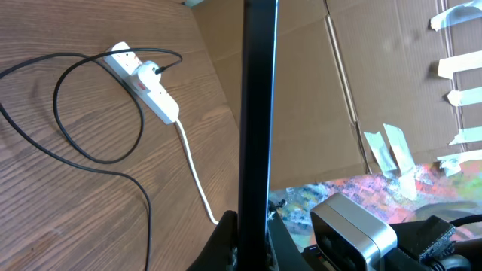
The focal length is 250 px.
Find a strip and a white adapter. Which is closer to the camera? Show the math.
Strip: at (468, 97), depth ~ 78.8 cm
White adapter: at (136, 72), depth ~ 49.4 cm
Compare the depths: 49.4 < 78.8
Answer: white adapter
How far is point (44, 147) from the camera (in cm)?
34.6
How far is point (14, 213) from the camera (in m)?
0.30
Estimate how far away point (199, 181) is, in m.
0.67
